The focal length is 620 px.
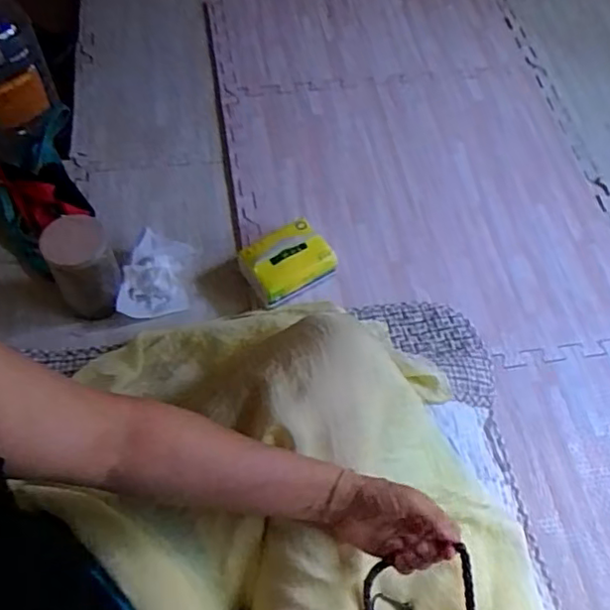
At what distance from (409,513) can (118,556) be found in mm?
258

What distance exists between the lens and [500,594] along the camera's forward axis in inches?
26.34

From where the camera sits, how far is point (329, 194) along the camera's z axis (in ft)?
3.39

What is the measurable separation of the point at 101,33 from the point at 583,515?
3.968 ft

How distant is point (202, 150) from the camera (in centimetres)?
108.7

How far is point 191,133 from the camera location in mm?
1101

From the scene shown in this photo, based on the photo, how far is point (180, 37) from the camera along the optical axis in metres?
1.26

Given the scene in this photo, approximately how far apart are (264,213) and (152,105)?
339 mm

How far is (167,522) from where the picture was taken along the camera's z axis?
1.876 ft

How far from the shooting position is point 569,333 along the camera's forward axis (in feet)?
3.00

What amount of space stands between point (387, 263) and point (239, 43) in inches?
23.20

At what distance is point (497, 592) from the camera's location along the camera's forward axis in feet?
2.19

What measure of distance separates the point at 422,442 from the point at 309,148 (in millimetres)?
568

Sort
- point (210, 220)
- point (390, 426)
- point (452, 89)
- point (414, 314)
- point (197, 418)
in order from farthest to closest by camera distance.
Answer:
point (452, 89) → point (210, 220) → point (414, 314) → point (390, 426) → point (197, 418)

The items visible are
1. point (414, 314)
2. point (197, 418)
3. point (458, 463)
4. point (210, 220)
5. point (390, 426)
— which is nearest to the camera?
point (197, 418)

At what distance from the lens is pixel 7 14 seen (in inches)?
34.78

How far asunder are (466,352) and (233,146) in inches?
20.88

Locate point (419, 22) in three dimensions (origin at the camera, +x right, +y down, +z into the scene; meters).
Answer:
(0.233, -0.578, 1.268)

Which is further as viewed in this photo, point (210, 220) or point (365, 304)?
point (210, 220)

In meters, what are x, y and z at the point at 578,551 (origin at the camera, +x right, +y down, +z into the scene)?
(0.331, 0.299, 0.761)

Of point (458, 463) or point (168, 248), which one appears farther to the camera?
point (168, 248)

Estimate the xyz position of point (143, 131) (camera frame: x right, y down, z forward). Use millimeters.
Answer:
(-292, -313, 1106)

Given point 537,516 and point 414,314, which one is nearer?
point 537,516
